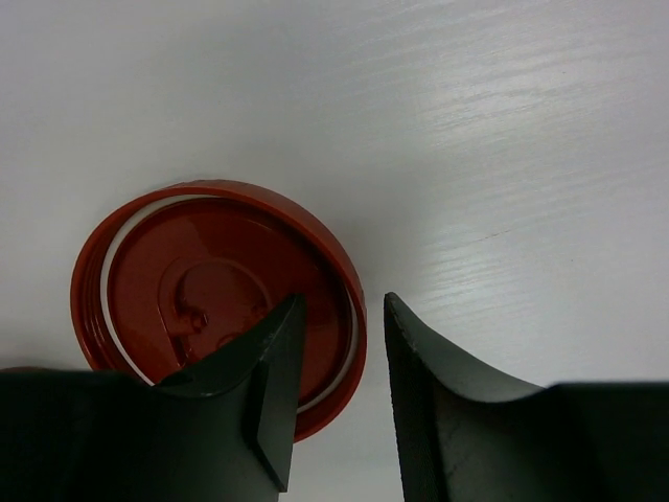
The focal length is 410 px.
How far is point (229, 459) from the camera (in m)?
0.06
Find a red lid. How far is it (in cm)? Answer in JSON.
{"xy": [195, 258], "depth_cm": 15.7}
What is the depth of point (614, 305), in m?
0.16
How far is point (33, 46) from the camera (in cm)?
14.1
